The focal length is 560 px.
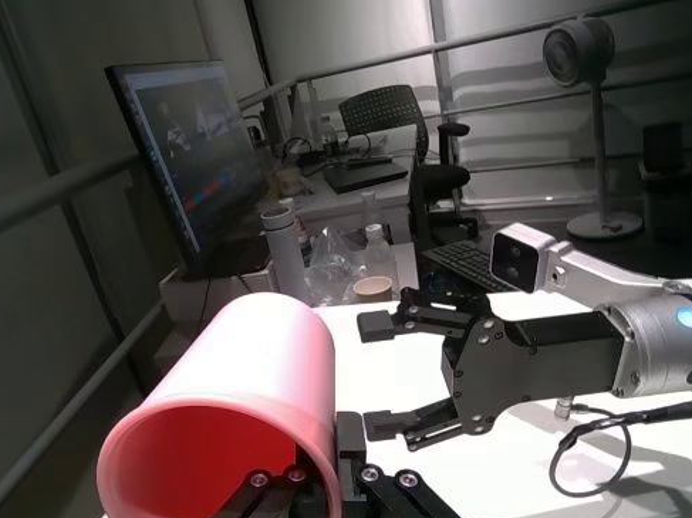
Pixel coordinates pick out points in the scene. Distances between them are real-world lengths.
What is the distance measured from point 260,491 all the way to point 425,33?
3011mm

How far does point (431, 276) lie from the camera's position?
1.40 meters

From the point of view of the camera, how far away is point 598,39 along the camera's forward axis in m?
2.40

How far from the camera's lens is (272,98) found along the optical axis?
9.200ft

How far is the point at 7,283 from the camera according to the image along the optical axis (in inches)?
40.66

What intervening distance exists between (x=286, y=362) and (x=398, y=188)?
58.61 inches

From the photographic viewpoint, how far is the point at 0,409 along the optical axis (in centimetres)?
97.0

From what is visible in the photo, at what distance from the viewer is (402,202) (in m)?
1.54

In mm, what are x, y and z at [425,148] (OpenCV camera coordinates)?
(389, -547, 2805)

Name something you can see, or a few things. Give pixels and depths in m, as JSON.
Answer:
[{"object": "fan", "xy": [581, 53], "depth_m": 2.383}, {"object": "monitor", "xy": [192, 151], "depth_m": 1.118}, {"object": "cup", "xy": [232, 402], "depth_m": 0.131}, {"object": "chair", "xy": [395, 119], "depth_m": 2.919}]

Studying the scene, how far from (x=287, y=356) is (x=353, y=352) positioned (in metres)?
0.52

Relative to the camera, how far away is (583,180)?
3031 mm

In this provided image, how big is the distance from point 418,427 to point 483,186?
2.97 meters

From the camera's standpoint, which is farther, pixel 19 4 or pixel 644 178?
pixel 644 178

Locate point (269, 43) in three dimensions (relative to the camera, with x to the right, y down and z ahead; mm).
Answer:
(-428, -1200, 3088)

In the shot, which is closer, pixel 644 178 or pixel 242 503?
pixel 242 503

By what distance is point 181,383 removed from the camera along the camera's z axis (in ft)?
0.47

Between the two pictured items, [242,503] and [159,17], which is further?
[159,17]
